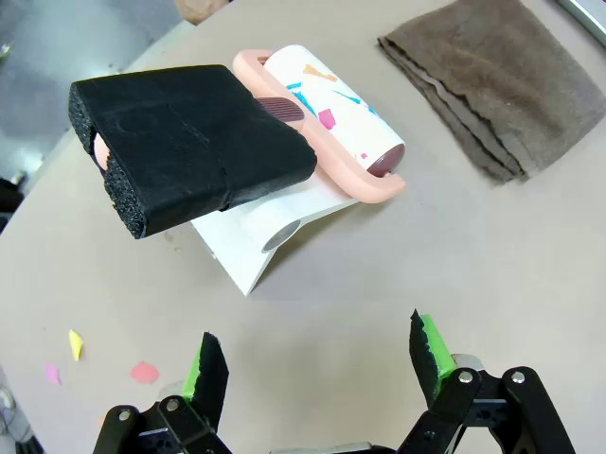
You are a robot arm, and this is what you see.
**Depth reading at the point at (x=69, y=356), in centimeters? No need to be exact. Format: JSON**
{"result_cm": 26}

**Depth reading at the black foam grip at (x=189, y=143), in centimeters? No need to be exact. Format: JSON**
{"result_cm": 12}

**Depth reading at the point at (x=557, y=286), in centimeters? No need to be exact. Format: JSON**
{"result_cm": 22}

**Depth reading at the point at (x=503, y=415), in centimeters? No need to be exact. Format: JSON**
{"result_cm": 8}

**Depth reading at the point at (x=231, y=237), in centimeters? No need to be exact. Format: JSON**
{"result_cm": 22}

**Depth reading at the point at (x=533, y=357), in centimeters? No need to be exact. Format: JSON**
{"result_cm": 21}

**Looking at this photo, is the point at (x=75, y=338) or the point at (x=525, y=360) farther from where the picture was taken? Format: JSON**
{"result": "point at (x=75, y=338)"}

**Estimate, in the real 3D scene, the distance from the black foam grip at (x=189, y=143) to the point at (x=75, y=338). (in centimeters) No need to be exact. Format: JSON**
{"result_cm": 26}

